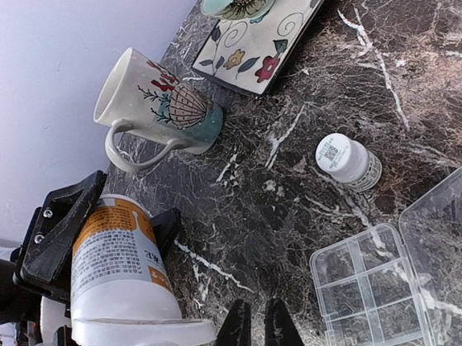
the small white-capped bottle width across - 28 mm
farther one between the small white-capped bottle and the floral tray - The floral tray
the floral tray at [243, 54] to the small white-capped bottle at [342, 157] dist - 241 mm
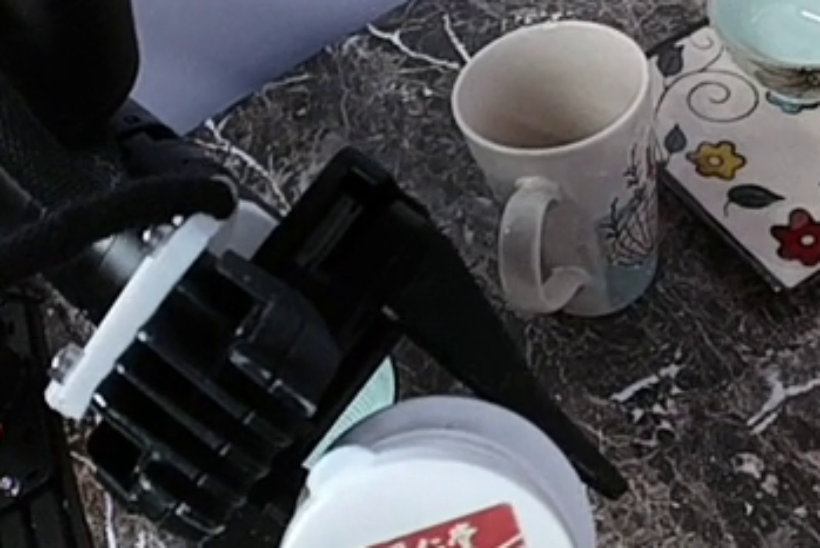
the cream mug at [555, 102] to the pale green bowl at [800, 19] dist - 205 mm
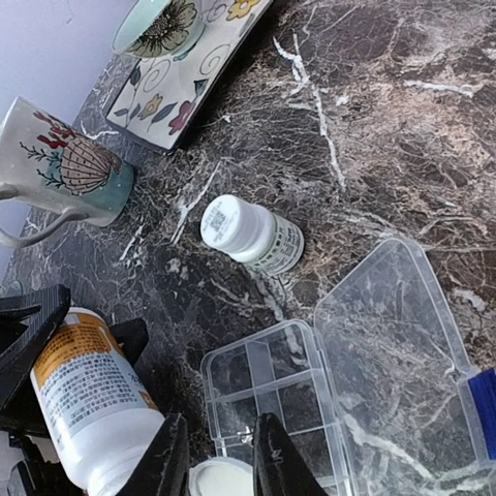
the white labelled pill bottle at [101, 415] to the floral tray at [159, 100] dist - 311 mm
